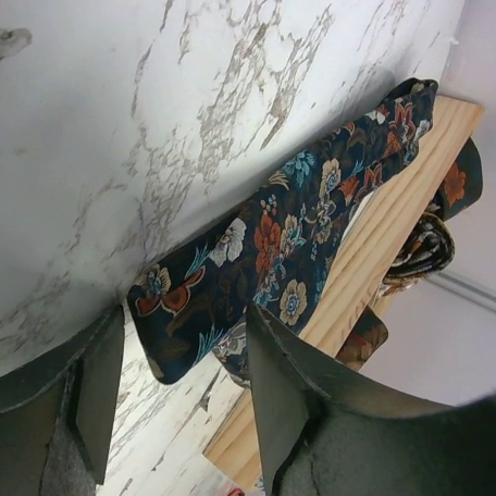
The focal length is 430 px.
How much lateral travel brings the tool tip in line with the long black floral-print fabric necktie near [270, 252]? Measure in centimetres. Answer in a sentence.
The off-center distance of the long black floral-print fabric necktie near [270, 252] from the gripper centerline is 4 centimetres to the right.
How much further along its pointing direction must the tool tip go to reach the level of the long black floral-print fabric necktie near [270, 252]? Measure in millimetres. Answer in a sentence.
The along-axis distance from the fingertips to the long black floral-print fabric necktie near [270, 252] works out to 34 millimetres.
